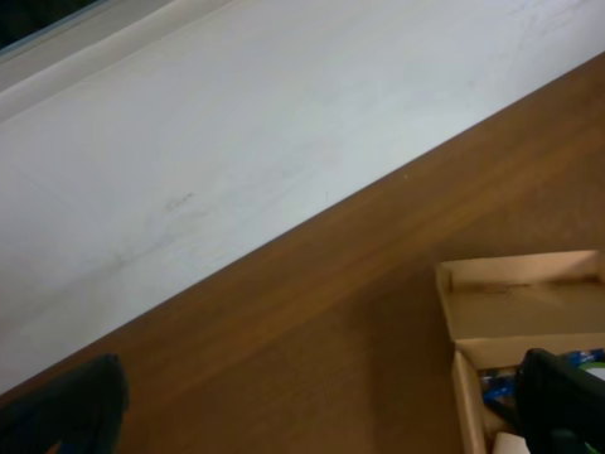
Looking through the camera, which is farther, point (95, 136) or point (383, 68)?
point (383, 68)

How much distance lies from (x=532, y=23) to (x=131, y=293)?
0.701 meters

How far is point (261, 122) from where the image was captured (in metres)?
0.498

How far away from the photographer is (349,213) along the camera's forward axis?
65.6cm

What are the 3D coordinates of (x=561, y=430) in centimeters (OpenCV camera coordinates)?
(5.1, 4.0, 7.7)

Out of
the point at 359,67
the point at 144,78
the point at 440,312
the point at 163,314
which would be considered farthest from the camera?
the point at 163,314

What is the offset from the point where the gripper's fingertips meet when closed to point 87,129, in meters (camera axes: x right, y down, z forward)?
(-0.219, -0.132, 0.325)

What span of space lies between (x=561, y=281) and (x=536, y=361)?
0.517m

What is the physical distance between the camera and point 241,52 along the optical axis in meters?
0.426

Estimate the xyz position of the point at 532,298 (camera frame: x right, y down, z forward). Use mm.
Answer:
(285, 88, 489)

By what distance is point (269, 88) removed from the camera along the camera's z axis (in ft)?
1.536

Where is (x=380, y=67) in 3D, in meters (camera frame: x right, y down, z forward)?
(0.098, -0.200, 0.509)

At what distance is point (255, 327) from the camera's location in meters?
0.599

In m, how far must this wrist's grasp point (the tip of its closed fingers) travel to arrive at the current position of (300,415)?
0.469

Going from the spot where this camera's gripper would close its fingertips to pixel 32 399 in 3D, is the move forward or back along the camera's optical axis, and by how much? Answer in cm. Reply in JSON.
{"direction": "back", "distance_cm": 2.4}

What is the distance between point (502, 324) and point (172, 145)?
423 mm

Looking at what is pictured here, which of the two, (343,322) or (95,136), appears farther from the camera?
(343,322)

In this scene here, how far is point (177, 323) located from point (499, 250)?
0.488 meters

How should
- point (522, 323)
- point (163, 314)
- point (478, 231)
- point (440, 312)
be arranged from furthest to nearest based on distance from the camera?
point (163, 314), point (478, 231), point (440, 312), point (522, 323)

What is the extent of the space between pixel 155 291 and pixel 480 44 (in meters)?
0.595

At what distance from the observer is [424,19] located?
1.588ft

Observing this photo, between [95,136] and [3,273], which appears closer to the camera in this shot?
[95,136]

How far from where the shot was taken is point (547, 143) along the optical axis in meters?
0.623

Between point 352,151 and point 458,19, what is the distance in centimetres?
21.8

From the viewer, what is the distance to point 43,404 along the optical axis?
7.1cm

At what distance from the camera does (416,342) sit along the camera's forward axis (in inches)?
20.57

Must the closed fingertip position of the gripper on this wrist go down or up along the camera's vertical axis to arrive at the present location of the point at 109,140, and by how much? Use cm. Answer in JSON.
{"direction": "up", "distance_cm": 12.4}
